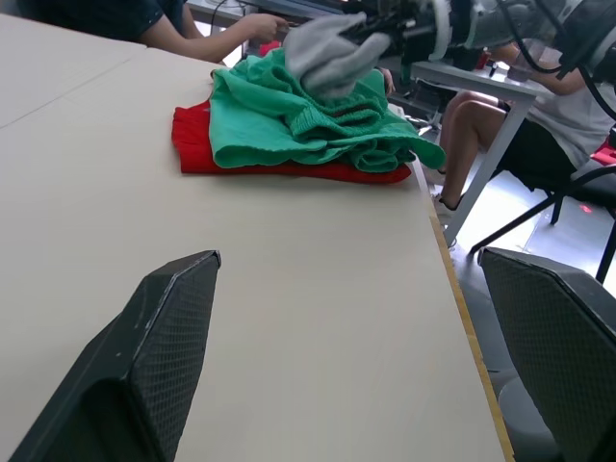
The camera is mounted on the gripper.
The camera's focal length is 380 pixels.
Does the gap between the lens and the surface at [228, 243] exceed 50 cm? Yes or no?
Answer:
no
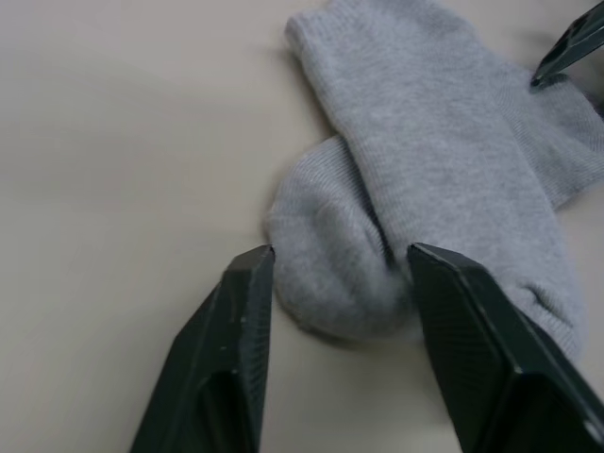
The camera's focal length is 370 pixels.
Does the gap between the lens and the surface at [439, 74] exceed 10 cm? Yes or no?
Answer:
yes
